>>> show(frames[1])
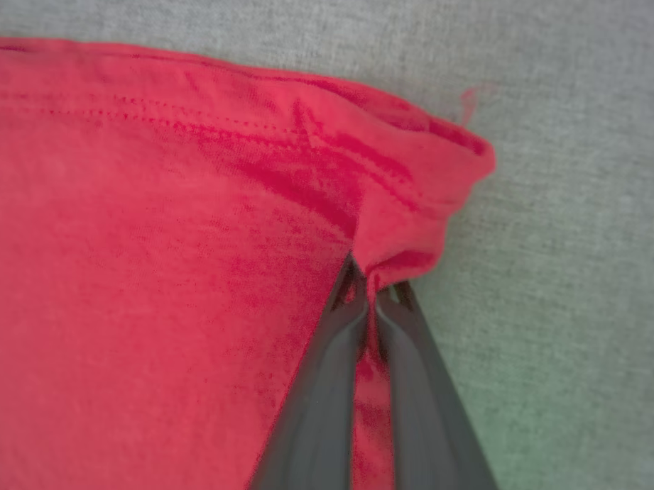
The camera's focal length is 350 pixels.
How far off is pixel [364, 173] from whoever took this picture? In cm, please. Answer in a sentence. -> The photo places pixel [364, 173] at a depth of 10.2 cm.
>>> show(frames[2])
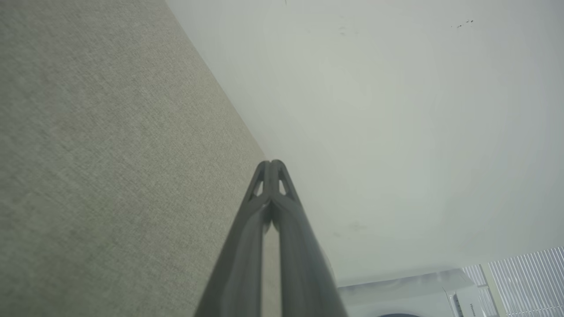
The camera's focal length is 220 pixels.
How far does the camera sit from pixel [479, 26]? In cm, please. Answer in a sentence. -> Pixel [479, 26] lies at roughly 47.2 cm from the camera.
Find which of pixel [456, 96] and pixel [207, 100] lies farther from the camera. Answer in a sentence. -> Of pixel [456, 96] and pixel [207, 100], the one farther from the camera is pixel [456, 96].
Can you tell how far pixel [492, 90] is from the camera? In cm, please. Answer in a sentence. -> The distance between the camera and pixel [492, 90] comes out to 55.2 cm.
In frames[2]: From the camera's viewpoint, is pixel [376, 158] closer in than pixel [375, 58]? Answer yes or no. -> no
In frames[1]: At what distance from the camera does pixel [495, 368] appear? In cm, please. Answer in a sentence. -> The camera sees pixel [495, 368] at a depth of 10.1 cm.
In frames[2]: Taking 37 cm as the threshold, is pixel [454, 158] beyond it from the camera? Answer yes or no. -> yes
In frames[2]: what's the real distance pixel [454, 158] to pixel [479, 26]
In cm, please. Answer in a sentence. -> The distance separating pixel [454, 158] and pixel [479, 26] is roughly 37.7 cm.
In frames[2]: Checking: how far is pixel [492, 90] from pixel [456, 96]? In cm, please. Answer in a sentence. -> The Euclidean distance from pixel [492, 90] to pixel [456, 96] measures 9.5 cm.
